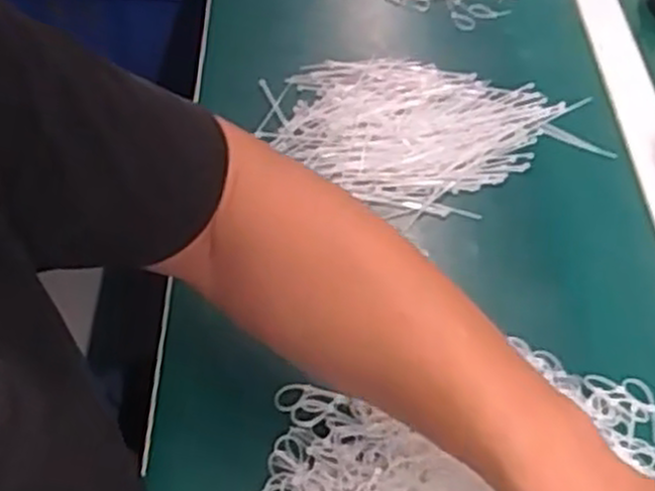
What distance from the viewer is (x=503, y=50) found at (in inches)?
27.31

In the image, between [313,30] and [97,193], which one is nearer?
[97,193]

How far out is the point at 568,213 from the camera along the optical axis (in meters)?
0.59

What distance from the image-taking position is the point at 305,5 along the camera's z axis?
72.4 centimetres

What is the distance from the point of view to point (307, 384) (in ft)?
1.61

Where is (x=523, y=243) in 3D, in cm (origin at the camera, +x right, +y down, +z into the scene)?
(13.9, -0.2, 57.3)

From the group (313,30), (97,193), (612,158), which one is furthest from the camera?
(313,30)

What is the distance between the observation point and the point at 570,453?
0.35 m

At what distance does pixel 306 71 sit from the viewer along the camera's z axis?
663mm

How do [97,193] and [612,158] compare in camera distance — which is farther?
[612,158]

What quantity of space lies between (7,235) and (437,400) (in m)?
0.19

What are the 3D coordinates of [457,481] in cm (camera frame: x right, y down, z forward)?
(6.8, 12.2, 42.7)

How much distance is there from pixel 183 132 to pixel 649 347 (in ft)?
1.09

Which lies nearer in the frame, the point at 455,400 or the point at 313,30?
the point at 455,400

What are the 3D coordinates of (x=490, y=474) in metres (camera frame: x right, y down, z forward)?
(0.070, 0.098, 0.355)

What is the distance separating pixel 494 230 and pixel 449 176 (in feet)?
0.18

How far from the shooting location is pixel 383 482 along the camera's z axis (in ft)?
1.43

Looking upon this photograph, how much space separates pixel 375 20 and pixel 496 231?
9.69 inches

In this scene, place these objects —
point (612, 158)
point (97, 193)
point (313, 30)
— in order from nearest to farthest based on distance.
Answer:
1. point (97, 193)
2. point (612, 158)
3. point (313, 30)

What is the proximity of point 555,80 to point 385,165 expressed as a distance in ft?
0.61

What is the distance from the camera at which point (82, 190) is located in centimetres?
32.8

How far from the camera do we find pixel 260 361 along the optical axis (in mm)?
498

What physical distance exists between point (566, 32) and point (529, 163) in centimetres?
17.7
